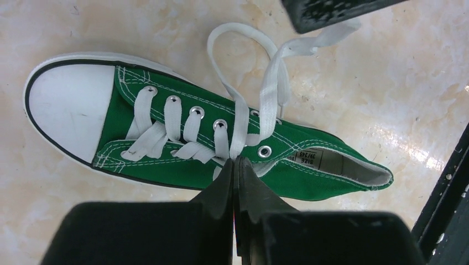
| the white toe cap span across | 4.9 cm |
| the shoe depth | 15.4 cm |
| the white toe cap range from camera | 15.1 cm |
